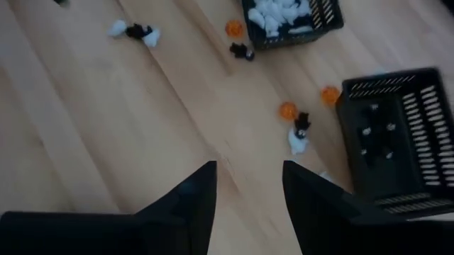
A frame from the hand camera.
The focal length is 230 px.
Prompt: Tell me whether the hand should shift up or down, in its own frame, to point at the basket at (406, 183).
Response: Move the gripper down.

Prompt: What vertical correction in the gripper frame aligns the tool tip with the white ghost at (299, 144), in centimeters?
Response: Shift 6.6 centimeters down.

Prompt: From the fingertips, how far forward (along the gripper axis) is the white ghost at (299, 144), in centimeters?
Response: About 17.0 centimeters.

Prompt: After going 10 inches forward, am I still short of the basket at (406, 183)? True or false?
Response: false

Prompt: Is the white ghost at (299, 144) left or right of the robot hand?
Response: I'm going with right.

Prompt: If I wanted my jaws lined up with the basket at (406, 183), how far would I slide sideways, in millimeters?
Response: Approximately 212 millimeters right.

